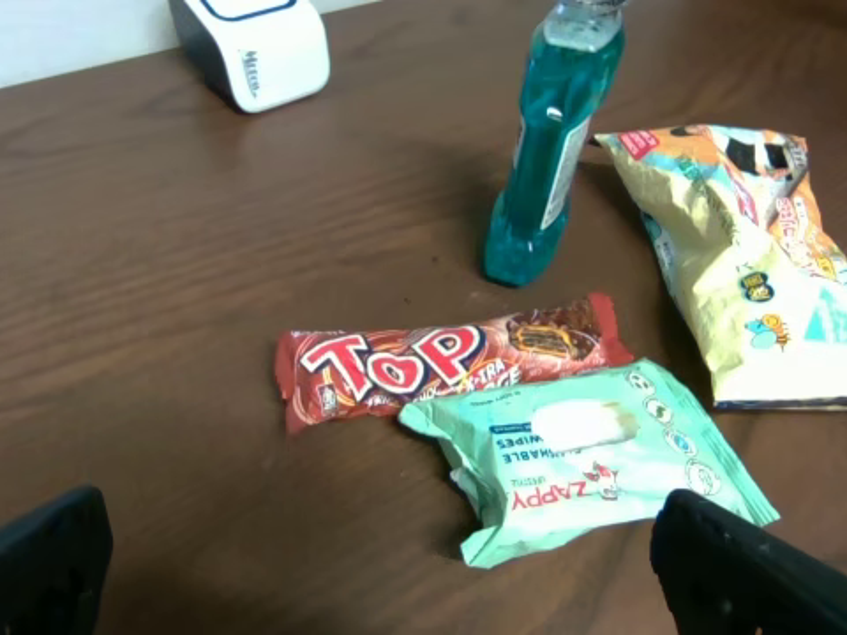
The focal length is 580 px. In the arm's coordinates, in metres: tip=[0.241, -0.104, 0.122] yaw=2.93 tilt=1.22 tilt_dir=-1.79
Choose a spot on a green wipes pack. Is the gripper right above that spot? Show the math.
Green wipes pack: at (572, 450)
Spot straight below the gripper: below the picture
Error right in the picture ≈ 0.076 m
Error up in the picture ≈ 0.073 m
Picture right, in the arm's axes = (cos(yaw), sin(yaw)) = (cos(2.93), sin(2.93)) = (-0.978, 0.210)
Picture up, in the arm's axes = (-sin(yaw), cos(yaw)) = (-0.210, -0.978)
Move = error right × picture right + error up × picture up = 0.076 × (-0.978, 0.210) + 0.073 × (-0.210, -0.978) = (-0.090, -0.055) m
Goal = tip + move = (0.241, -0.104) + (-0.090, -0.055) = (0.151, -0.159) m
Length of the move = √((-0.090)² + (-0.055)²) = 0.105 m
Lined up (within 0.02 m)? 0.105 ≥ 0.02, so no
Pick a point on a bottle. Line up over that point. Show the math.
Bottle: at (579, 36)
Spot straight below the gripper: below the picture
Error right in the picture ≈ 0.082 m
Error up in the picture ≈ 0.203 m
Picture right, in the arm's axes = (cos(yaw), sin(yaw)) = (cos(2.93), sin(2.93)) = (-0.978, 0.210)
Picture up, in the arm's axes = (-sin(yaw), cos(yaw)) = (-0.210, -0.978)
Move = error right × picture right + error up × picture up = 0.082 × (-0.978, 0.210) + 0.203 × (-0.210, -0.978) = (-0.123, -0.181) m
Goal = tip + move = (0.241, -0.104) + (-0.123, -0.181) = (0.118, -0.285) m
Length of the move = √((-0.123)² + (-0.181)²) = 0.219 m
Lined up before moving (within 0.02 m)? 0.219 ≥ 0.02, so no
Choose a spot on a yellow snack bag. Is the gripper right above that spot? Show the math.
Yellow snack bag: at (810, 344)
Spot straight below the gripper: below the picture
Error right in the picture ≈ 0.188 m
Error up in the picture ≈ 0.120 m
Picture right, in the arm's axes = (cos(yaw), sin(yaw)) = (cos(2.93), sin(2.93)) = (-0.978, 0.210)
Picture up, in the arm's axes = (-sin(yaw), cos(yaw)) = (-0.210, -0.978)
Move = error right × picture right + error up × picture up = 0.188 × (-0.978, 0.210) + 0.120 × (-0.210, -0.978) = (-0.209, -0.078) m
Goal = tip + move = (0.241, -0.104) + (-0.209, -0.078) = (0.032, -0.182) m
Length of the move = √((-0.209)² + (-0.078)²) = 0.223 m
Lined up (within 0.02 m)? 0.223 ≥ 0.02, so no
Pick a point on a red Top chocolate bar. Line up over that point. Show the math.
Red Top chocolate bar: at (348, 373)
Spot straight below the gripper: below the picture
Error right in the picture ≈ -0.011 m
Error up in the picture ≈ 0.118 m
Picture right, in the arm's axes = (cos(yaw), sin(yaw)) = (cos(2.93), sin(2.93)) = (-0.978, 0.210)
Picture up, in the arm's axes = (-sin(yaw), cos(yaw)) = (-0.210, -0.978)
Move = error right × picture right + error up × picture up = -0.011 × (-0.978, 0.210) + 0.118 × (-0.210, -0.978) = (-0.014, -0.118) m
Goal = tip + move = (0.241, -0.104) + (-0.014, -0.118) = (0.227, -0.222) m
Length of the move = √((-0.014)² + (-0.118)²) = 0.119 m
Lined up before moving (within 0.02 m)? 0.119 ≥ 0.02, so no
